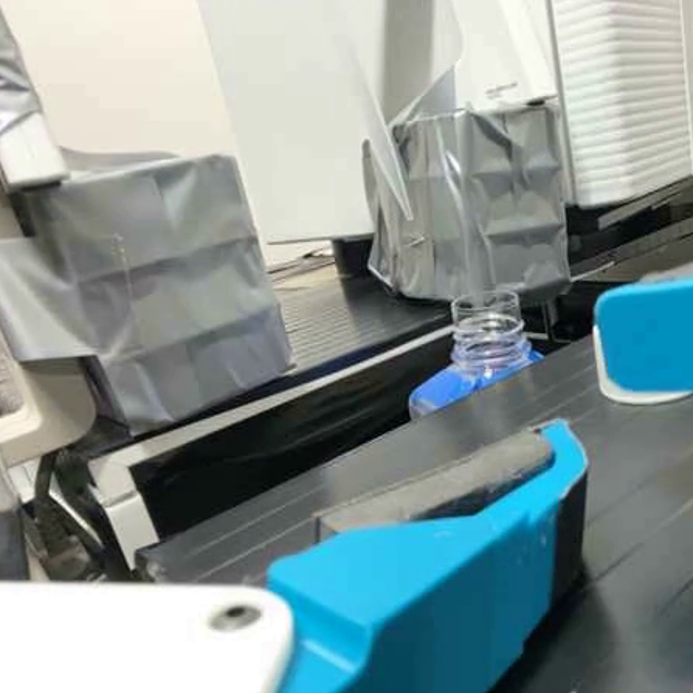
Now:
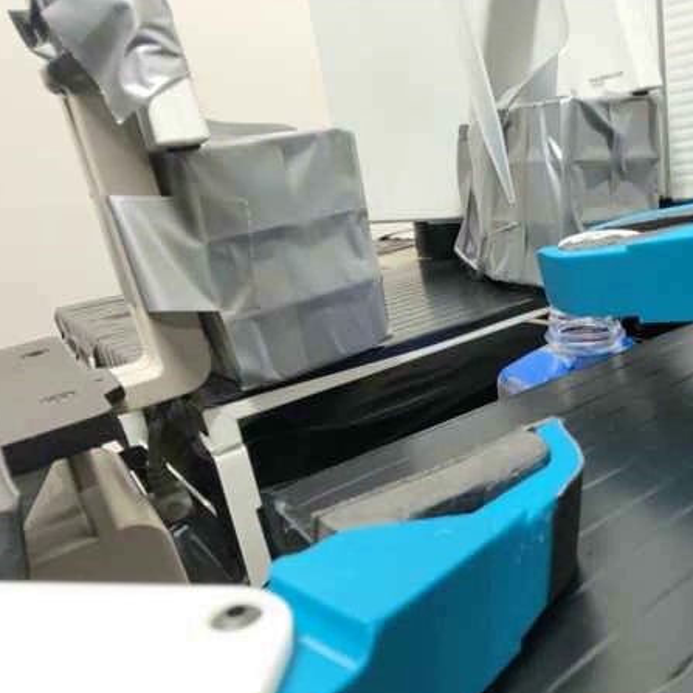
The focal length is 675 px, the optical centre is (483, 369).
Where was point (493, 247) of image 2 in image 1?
[404, 263]
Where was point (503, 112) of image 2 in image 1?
[400, 128]
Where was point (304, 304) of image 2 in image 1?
[194, 340]
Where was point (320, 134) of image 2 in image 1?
[198, 161]
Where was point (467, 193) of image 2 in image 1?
[376, 208]
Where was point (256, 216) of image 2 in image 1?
[131, 251]
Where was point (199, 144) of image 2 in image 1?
[59, 181]
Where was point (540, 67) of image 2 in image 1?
[438, 79]
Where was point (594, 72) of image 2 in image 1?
[490, 83]
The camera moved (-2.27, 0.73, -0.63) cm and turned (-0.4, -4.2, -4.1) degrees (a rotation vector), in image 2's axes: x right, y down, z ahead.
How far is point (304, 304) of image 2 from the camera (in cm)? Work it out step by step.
Match in image 1: (194, 340)
Lens distortion: small
Corrected for the turn = (194, 340) rotated by (0.4, 4.2, 4.1) degrees = (254, 318)
Disparity in x = 254 - 304 = -50 px
Pixels from centre = 254 - 483 = -229 px
Depth = (focal length × move right - pixels from centre × move ahead) / disparity = (675 × (-2.27) - (-229) × (-0.63)) / (-50) = (-1532.25 - 144.27) / (-50) = -1676.52 / (-50) = 33.5 cm
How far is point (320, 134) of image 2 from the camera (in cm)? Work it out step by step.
Match in image 1: (198, 161)
Lens distortion: small
Corrected for the turn = (198, 161) rotated by (0.4, 4.2, 4.1) degrees = (269, 144)
Disparity in x = 269 - 320 = -51 px
Pixels from centre = 269 - 483 = -214 px
Depth = (focal length × move right - pixels from centre × move ahead) / disparity = (675 × (-2.27) - (-214) × (-0.63)) / (-51) = (-1532.25 - 134.82) / (-51) = -1667.07 / (-51) = 32.7 cm
